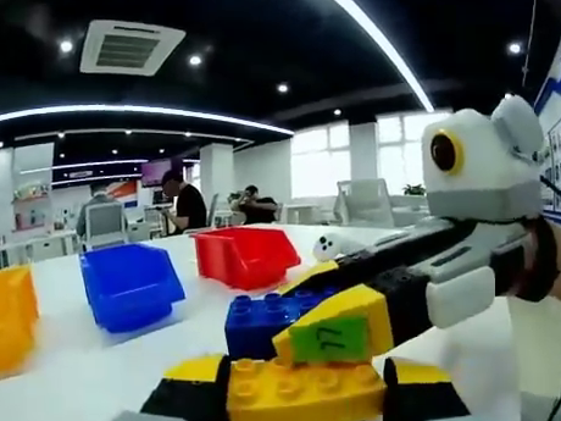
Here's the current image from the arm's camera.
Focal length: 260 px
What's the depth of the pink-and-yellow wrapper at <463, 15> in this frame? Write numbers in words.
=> Not in view
Find a yellow block and give the pixel.
=> <306, 392>
